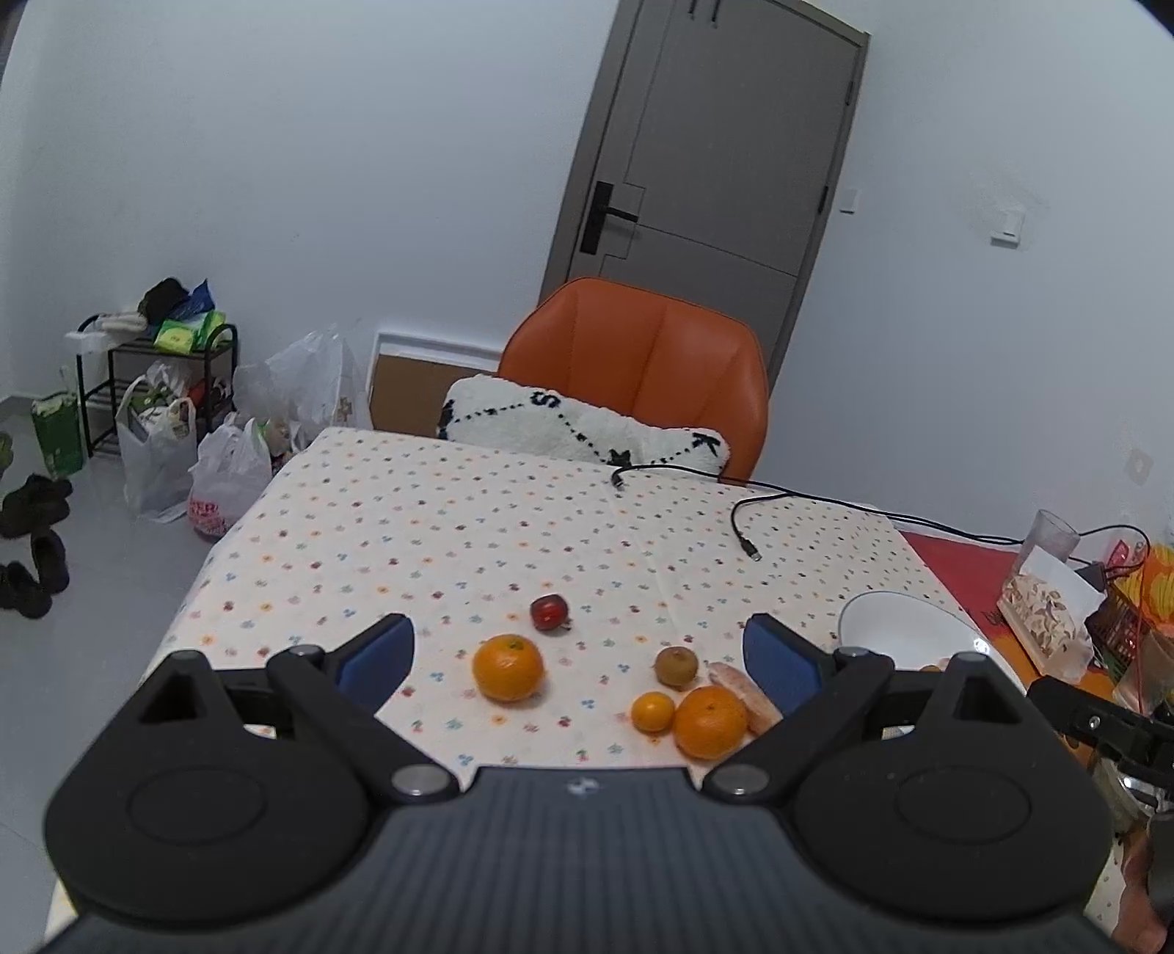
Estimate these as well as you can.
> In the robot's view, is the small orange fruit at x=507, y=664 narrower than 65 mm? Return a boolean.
True
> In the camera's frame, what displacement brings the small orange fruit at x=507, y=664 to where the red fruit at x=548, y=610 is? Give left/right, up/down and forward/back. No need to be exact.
Right 19 mm, up 17 mm, forward 63 mm.
